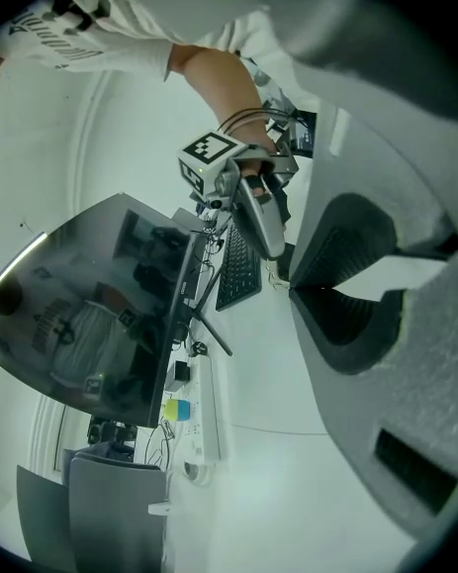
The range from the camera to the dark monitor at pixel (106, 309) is 9 in.
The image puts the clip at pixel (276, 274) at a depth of 8 in.
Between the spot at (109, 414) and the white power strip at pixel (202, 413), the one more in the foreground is the spot at (109, 414).
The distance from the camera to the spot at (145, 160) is 62 in.
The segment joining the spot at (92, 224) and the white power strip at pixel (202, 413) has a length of 20 in.
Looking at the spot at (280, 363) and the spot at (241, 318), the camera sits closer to the spot at (280, 363).
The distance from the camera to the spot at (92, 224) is 11 in.
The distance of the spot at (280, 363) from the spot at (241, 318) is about 5 in.
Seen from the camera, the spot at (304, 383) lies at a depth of 6 in.
